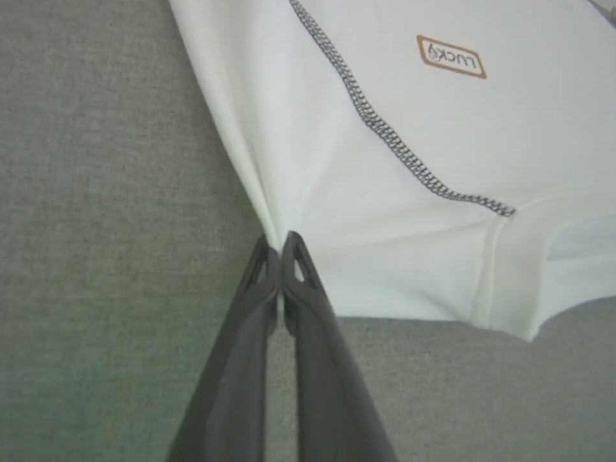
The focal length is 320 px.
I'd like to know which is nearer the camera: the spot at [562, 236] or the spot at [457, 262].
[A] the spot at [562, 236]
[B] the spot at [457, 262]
[B]

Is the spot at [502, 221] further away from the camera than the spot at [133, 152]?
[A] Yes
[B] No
[A]

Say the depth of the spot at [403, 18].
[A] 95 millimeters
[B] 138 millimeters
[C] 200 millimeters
[C]

